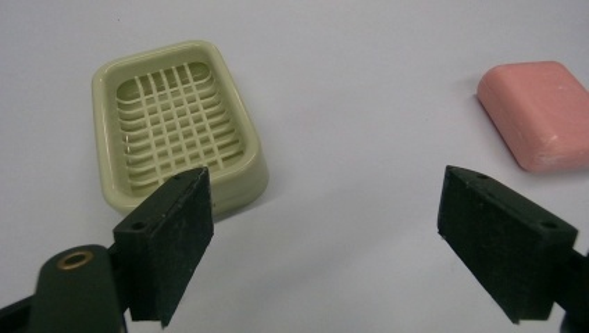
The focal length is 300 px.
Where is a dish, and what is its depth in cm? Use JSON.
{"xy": [172, 121], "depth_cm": 19.5}
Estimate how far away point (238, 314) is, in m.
0.149
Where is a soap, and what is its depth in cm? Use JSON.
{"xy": [539, 115], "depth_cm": 18.2}
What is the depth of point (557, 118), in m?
0.181
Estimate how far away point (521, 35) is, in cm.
26.5
